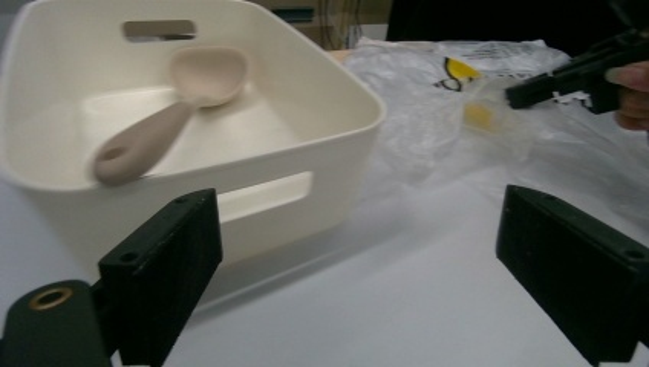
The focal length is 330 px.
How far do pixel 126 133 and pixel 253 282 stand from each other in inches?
4.75

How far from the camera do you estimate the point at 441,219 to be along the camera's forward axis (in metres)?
0.281

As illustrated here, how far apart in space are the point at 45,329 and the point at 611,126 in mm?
594

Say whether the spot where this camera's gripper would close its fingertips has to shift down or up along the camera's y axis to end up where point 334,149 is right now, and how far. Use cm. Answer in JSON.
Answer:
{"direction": "up", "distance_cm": 2.7}

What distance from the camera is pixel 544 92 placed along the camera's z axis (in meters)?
0.334

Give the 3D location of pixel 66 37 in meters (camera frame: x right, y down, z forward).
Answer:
(-0.235, -0.133, 0.299)

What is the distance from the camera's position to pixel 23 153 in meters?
0.163

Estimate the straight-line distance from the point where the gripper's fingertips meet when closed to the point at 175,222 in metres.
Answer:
0.058

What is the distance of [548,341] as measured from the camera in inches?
8.22

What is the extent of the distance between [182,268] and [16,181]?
10.3 centimetres

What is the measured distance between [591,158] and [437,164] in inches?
7.85

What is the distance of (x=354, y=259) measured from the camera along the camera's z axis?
240 mm

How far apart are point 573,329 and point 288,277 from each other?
17.1cm

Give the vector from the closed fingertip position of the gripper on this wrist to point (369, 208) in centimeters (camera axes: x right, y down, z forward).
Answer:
(2.8, 1.3, 16.6)

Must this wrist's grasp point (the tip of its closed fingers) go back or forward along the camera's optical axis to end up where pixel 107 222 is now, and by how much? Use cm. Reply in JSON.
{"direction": "forward", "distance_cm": 3.3}

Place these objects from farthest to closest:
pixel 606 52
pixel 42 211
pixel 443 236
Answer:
pixel 606 52 → pixel 443 236 → pixel 42 211

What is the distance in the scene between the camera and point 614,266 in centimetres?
6.3

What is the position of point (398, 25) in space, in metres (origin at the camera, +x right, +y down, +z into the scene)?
(0.322, -0.693, 1.445)

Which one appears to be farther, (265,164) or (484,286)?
(484,286)

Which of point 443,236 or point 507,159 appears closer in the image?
point 443,236

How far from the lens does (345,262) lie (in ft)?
0.777

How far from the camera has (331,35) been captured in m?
1.656

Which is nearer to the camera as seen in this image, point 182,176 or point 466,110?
point 182,176

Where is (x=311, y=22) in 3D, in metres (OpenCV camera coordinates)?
(-0.064, -0.771, 1.577)

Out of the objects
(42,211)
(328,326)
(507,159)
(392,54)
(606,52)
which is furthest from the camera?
(392,54)

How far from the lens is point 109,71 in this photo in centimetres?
33.7

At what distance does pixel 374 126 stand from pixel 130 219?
0.443 feet
